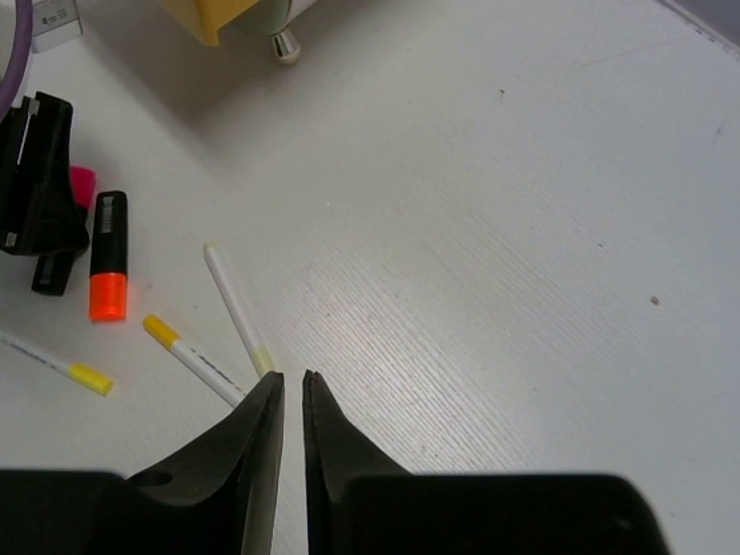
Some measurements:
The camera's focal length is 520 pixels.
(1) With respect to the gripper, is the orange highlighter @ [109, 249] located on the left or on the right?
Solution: Left
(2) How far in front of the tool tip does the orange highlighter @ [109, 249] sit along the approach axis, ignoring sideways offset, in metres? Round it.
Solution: 0.21 metres
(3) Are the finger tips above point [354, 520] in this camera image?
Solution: Yes
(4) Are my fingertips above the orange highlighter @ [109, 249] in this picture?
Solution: No
